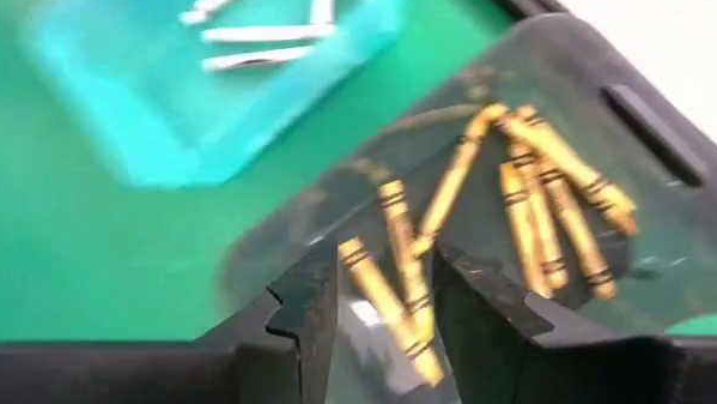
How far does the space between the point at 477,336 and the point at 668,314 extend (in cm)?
15.6

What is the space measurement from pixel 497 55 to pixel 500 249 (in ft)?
0.361

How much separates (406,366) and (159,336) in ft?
0.517

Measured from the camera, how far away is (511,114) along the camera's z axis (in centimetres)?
22.8

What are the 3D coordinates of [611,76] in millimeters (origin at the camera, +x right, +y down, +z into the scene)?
(109, -54, 166)

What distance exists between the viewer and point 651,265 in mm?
203

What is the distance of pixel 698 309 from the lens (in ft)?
0.575

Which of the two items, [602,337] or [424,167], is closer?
[602,337]

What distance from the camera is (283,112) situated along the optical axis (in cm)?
22.1

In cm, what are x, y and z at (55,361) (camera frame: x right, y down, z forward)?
(-2.6, 1.4, 3.3)

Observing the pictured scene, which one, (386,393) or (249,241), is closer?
(249,241)

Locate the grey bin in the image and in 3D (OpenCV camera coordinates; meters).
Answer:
[645, 139], at (0.129, -0.028, 0.173)

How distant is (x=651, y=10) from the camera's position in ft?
0.759

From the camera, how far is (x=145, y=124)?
24.4 centimetres

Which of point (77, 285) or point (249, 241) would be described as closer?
point (249, 241)

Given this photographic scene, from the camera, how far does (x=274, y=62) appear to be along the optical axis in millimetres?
259

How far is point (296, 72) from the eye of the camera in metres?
0.193

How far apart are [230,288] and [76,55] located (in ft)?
0.559
